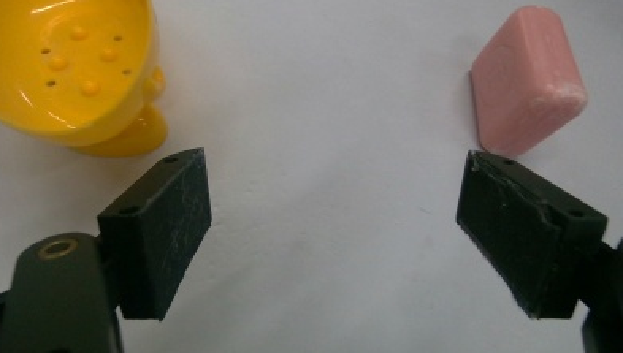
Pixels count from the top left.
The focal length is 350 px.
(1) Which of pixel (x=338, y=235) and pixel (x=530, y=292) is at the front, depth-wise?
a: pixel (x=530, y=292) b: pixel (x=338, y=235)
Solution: a: pixel (x=530, y=292)
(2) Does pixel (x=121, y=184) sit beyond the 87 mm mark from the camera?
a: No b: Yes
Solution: b: Yes
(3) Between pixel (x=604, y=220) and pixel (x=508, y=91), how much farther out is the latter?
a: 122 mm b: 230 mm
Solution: a: 122 mm
